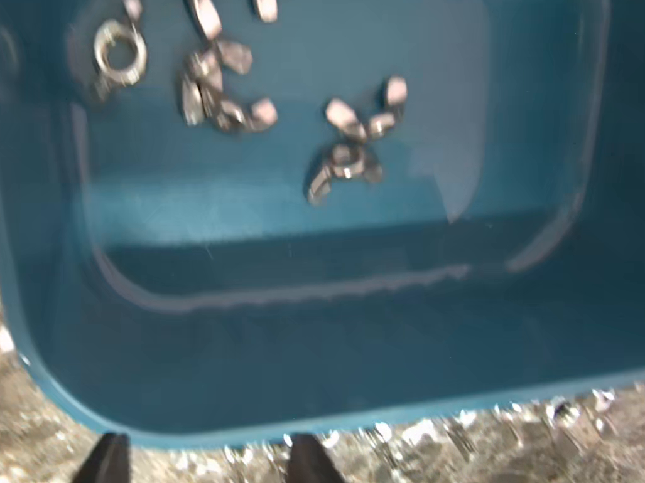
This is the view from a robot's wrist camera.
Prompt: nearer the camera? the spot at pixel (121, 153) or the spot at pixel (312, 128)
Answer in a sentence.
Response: Depth-wise, of the spot at pixel (121, 153) and the spot at pixel (312, 128), the nearer is the spot at pixel (121, 153).

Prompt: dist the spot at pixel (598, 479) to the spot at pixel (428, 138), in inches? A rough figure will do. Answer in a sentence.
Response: Measured in 3D, the distance from the spot at pixel (598, 479) to the spot at pixel (428, 138) is 9 inches.

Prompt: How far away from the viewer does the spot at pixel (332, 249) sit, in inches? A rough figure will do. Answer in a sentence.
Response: Measured from the camera, the spot at pixel (332, 249) is 8 inches away.

